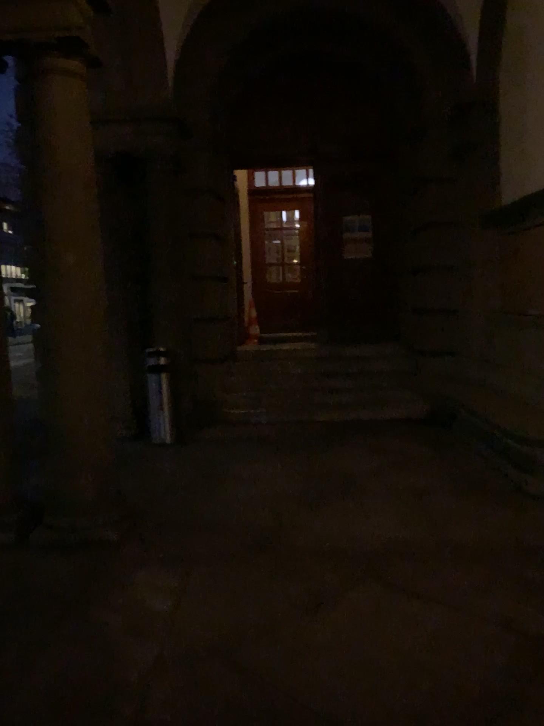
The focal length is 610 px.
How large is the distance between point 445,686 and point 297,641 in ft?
2.10

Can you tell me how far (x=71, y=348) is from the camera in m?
3.76

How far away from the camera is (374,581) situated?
3135 mm

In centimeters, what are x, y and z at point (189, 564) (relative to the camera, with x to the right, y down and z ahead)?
(-46, 118, 343)

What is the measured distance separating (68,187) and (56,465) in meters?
1.75

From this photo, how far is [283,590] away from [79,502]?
1.54 meters

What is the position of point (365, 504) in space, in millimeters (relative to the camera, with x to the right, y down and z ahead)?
(663, 1048, 4242)

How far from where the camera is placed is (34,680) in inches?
94.8

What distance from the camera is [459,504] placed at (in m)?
4.14

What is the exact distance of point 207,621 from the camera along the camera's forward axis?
282 centimetres

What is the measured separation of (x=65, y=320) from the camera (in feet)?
12.3

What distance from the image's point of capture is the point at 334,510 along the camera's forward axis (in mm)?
4168

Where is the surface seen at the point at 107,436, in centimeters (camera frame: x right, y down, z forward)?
(-109, 54, 403)

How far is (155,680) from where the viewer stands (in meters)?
2.39

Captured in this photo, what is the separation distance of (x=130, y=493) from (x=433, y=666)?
9.43 feet

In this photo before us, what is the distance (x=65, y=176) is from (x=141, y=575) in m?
2.38

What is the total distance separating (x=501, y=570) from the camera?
10.5ft
